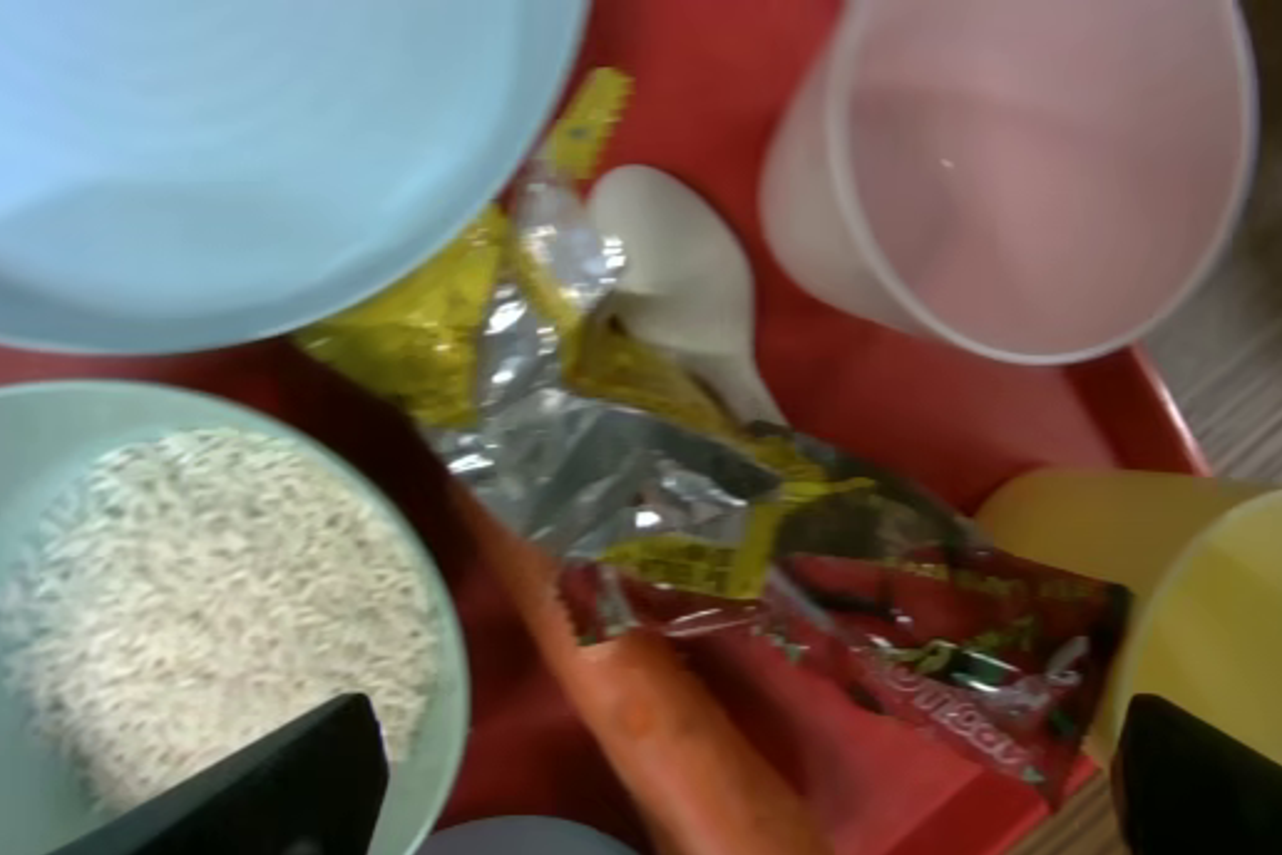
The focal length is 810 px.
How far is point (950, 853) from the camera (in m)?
0.232
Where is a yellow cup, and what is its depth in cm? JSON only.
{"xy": [1270, 572], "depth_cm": 18.3}
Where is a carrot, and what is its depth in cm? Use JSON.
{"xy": [741, 843], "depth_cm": 18.8}
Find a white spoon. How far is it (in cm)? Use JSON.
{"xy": [686, 301], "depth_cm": 19.4}
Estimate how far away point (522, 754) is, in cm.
20.8
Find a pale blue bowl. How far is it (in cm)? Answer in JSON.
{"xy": [36, 426], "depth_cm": 14.6}
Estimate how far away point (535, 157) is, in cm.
18.1
